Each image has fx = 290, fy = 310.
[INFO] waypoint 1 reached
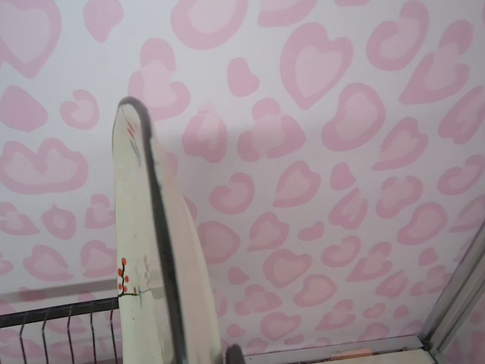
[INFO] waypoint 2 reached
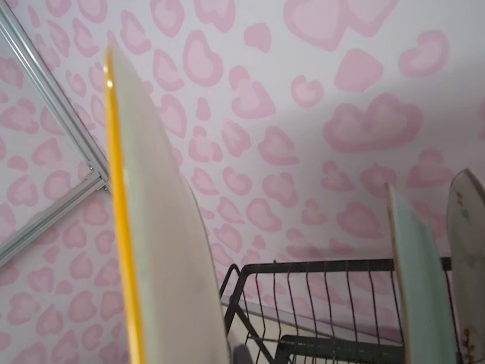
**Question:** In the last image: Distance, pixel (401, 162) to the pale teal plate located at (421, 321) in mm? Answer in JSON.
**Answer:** {"answer_mm": 241}

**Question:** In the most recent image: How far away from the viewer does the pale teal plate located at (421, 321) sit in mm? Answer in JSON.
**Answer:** {"answer_mm": 164}

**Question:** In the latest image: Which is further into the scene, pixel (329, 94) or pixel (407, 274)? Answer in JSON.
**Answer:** {"answer": "pixel (329, 94)"}

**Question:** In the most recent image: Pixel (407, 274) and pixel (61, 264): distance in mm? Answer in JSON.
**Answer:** {"answer_mm": 700}

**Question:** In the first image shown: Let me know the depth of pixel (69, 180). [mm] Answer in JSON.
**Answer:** {"answer_mm": 313}

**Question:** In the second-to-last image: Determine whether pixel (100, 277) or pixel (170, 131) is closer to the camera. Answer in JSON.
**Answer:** {"answer": "pixel (170, 131)"}

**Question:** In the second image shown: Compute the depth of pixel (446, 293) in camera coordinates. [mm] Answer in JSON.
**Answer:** {"answer_mm": 186}

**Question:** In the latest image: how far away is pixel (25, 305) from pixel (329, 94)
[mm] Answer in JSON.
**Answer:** {"answer_mm": 697}

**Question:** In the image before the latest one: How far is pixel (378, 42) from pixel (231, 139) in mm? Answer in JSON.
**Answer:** {"answer_mm": 169}

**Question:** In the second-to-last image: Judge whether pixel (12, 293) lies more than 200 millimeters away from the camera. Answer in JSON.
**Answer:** {"answer": true}

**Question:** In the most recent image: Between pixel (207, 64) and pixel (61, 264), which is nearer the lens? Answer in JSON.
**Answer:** {"answer": "pixel (207, 64)"}

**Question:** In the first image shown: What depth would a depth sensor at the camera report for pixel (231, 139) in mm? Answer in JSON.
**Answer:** {"answer_mm": 332}

